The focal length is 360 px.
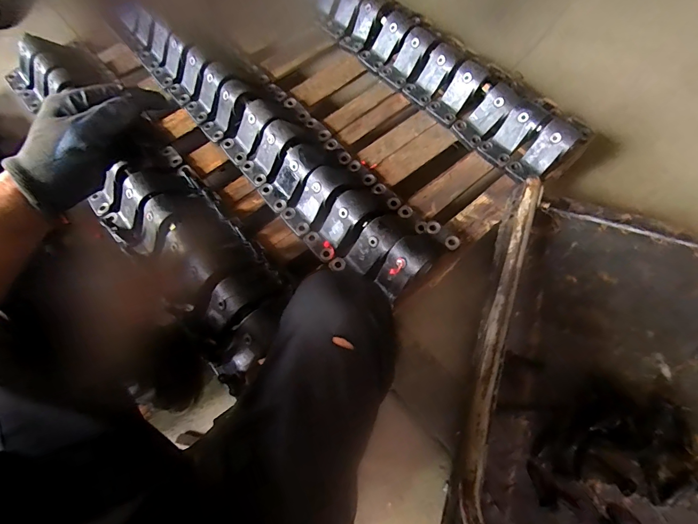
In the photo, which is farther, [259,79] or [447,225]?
[259,79]

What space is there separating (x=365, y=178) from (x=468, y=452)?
0.576 m

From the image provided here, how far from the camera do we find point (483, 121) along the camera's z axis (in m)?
0.881

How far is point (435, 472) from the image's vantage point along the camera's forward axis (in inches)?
27.95

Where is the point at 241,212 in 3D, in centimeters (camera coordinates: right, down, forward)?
(-25.3, -11.6, 85.3)

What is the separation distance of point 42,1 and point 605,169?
189.1 centimetres

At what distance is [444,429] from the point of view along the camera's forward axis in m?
0.749

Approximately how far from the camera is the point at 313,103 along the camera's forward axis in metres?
0.980

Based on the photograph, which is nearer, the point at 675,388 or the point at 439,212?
the point at 675,388

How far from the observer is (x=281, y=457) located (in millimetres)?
384

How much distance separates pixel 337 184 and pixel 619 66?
106.0 cm

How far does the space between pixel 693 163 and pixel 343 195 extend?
100.5cm

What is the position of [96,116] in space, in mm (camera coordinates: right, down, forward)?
(-233, -134, 337)

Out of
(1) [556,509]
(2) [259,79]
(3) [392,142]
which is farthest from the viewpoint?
(2) [259,79]

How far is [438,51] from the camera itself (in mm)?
895

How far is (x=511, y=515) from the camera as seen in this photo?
1.824 ft

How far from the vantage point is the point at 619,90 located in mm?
1117

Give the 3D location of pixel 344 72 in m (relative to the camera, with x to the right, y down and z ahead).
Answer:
(-0.012, -0.517, 0.996)

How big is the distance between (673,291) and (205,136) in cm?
108.0

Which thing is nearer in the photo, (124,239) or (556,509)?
(556,509)

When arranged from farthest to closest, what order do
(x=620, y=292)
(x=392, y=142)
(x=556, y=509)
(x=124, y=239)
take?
(x=392, y=142) > (x=124, y=239) > (x=620, y=292) > (x=556, y=509)

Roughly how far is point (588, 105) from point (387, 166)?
28.73 inches

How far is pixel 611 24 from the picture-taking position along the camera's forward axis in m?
1.211
